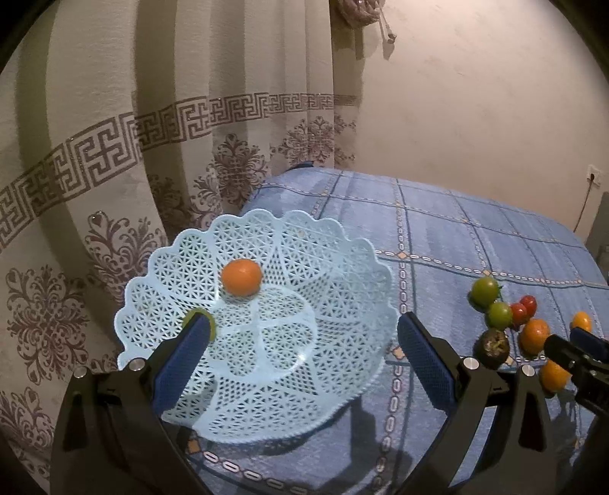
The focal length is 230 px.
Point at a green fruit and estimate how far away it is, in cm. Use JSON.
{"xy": [485, 289], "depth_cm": 19.2}
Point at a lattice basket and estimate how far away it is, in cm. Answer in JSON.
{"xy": [297, 349], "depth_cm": 17.8}
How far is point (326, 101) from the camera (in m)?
0.590
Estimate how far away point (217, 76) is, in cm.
28.9
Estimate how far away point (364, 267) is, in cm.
19.4
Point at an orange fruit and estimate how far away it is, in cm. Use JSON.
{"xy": [242, 275], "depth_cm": 20.8}
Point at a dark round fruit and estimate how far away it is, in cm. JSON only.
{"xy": [491, 349], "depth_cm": 14.3}
